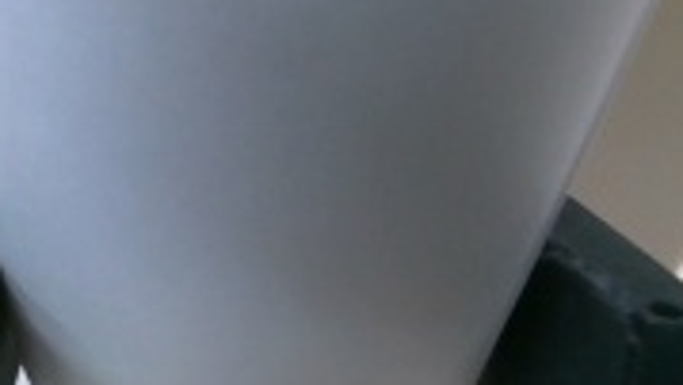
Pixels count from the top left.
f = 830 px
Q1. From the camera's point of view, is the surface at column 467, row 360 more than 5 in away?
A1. No

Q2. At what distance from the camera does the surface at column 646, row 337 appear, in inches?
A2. 3.0 in

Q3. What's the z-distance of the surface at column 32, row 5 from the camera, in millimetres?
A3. 50 mm

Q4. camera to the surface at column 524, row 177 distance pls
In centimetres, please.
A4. 6.5 cm

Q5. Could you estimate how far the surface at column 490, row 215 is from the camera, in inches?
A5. 2.6 in

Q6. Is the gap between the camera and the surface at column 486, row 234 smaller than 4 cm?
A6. No

